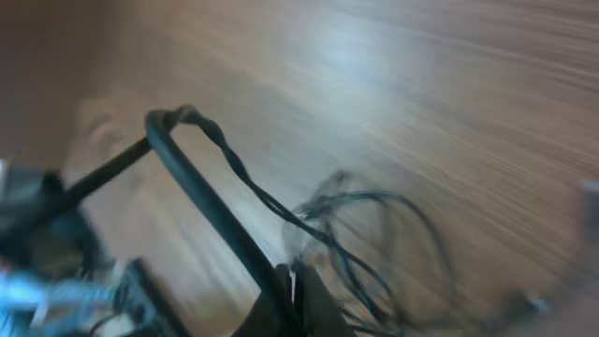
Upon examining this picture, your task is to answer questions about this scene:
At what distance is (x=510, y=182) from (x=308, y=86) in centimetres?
20.2

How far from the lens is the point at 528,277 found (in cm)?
21.1

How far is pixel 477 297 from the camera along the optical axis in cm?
22.8

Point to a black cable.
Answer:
(211, 202)

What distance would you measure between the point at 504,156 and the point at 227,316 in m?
0.35

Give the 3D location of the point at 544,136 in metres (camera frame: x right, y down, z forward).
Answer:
(0.173, -0.022, 0.209)

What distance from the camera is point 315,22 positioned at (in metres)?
0.32

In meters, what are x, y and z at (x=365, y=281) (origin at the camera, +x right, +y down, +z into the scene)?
(0.064, 0.105, 0.279)

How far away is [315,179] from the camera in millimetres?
314

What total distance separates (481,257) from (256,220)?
0.746ft

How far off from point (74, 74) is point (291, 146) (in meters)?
0.58

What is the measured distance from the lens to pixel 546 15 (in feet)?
0.69

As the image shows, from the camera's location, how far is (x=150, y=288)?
1.517 ft

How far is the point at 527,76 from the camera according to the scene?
216 mm

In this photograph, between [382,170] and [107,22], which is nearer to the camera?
[382,170]

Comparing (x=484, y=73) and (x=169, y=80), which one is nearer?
(x=484, y=73)

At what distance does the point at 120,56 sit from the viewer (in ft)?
1.87
